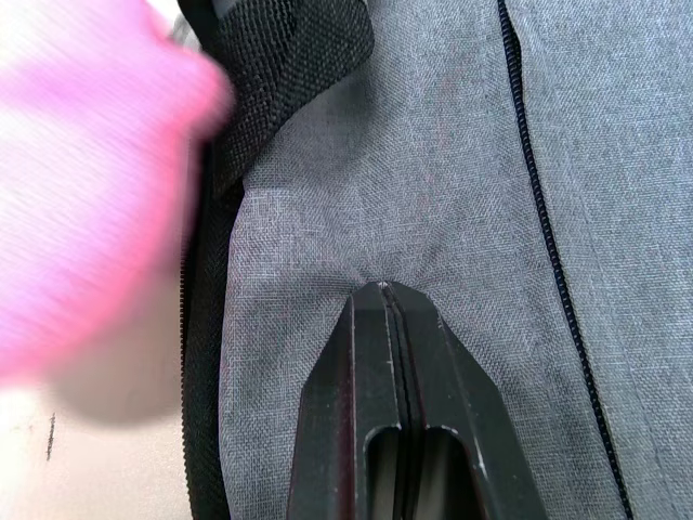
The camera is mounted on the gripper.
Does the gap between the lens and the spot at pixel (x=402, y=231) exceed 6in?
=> No
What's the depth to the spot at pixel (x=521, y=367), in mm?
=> Around 90mm.
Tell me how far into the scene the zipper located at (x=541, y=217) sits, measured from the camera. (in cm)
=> I'd estimate 9.8cm.
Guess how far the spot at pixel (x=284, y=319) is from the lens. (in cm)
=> The camera is 9.7cm from the spot at pixel (x=284, y=319).
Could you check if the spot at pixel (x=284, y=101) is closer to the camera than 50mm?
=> No
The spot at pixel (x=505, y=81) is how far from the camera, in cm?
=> It's 10.5cm away.
